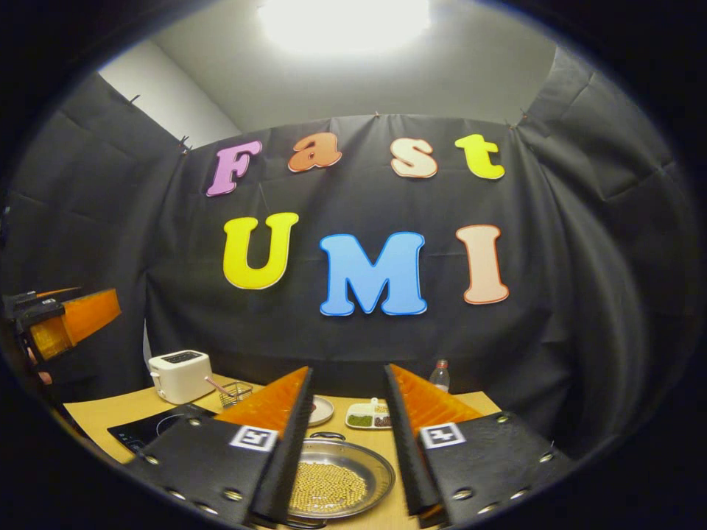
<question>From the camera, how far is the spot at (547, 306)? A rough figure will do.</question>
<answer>It's about 0.63m away.</answer>
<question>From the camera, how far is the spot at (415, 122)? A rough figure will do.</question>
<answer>It's about 0.94m away.</answer>
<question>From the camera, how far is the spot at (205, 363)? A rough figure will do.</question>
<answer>It's about 0.63m away.</answer>
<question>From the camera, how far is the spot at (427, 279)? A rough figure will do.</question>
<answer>It's about 0.76m away.</answer>
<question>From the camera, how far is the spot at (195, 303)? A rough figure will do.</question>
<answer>It's about 0.83m away.</answer>
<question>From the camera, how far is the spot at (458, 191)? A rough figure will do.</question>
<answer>It's about 0.80m away.</answer>
